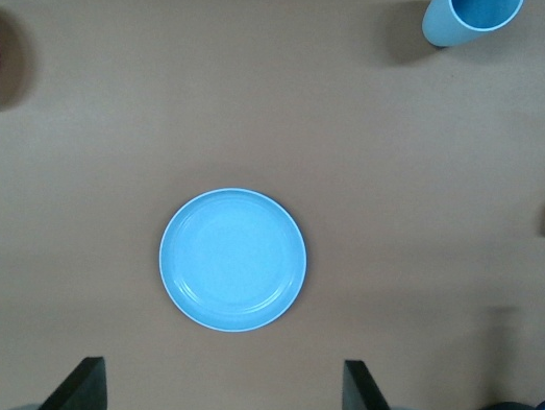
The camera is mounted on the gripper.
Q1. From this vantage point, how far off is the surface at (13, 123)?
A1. The surface at (13, 123) sits about 54.0 centimetres away.

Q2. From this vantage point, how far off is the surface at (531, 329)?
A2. The surface at (531, 329) sits about 58.8 centimetres away.

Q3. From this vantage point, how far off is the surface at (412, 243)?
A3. The surface at (412, 243) sits about 57.1 centimetres away.

